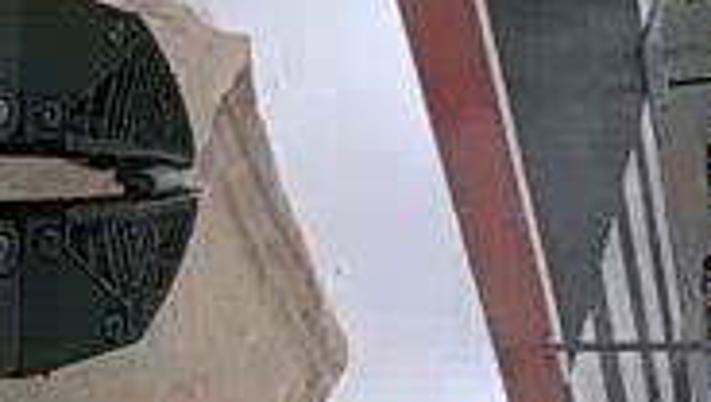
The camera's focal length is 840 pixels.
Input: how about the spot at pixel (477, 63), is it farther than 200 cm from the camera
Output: yep
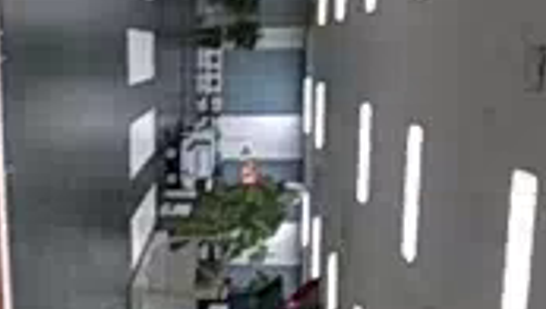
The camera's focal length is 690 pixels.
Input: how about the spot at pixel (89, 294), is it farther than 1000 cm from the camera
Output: nope
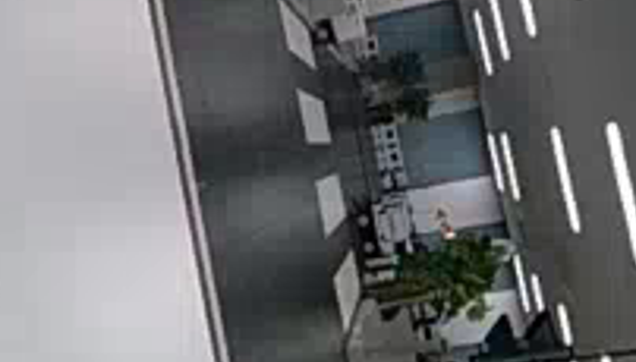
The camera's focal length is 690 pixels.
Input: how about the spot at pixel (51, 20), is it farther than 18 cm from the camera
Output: yep
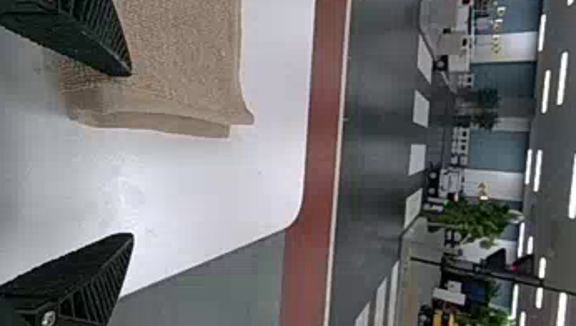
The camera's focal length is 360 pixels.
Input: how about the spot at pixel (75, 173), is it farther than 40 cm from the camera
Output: nope
